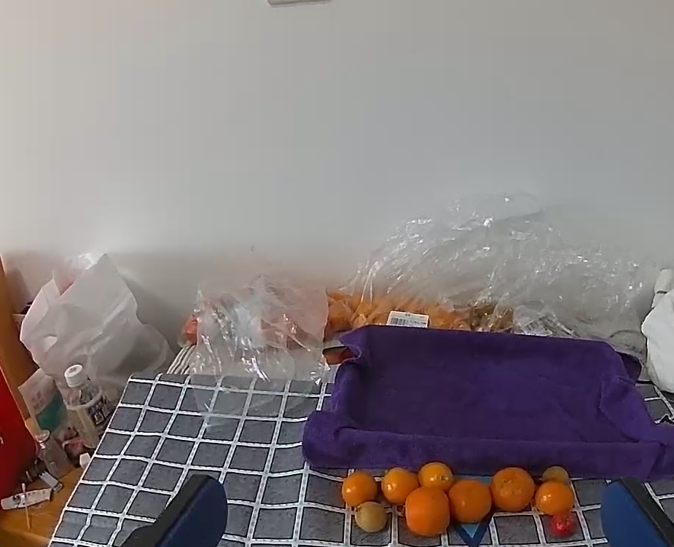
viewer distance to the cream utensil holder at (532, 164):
not in the image
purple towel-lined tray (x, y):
(489, 399)
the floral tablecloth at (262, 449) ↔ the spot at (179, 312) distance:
not found
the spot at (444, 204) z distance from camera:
64.9 centimetres
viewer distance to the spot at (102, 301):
60.3 centimetres
